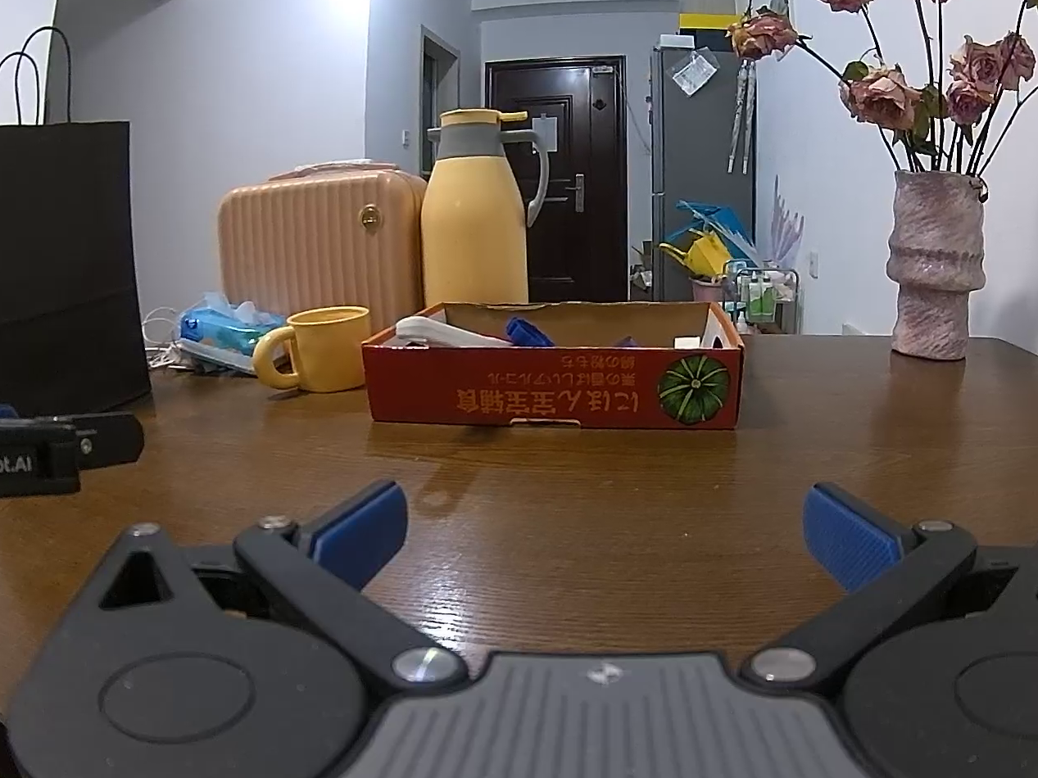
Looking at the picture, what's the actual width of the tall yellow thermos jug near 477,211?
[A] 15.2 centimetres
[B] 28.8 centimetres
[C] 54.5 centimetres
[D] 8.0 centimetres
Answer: [A]
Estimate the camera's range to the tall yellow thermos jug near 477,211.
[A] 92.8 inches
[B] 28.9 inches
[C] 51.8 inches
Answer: [B]
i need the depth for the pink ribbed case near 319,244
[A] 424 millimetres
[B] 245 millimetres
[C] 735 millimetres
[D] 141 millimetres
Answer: [C]
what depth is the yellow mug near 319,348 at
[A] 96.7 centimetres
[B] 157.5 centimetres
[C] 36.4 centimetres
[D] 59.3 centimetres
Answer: [D]
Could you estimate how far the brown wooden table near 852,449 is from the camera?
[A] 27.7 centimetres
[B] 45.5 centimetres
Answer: [B]
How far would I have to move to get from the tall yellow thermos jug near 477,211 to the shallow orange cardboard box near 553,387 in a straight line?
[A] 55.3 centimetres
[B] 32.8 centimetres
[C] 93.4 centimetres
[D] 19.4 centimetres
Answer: [B]
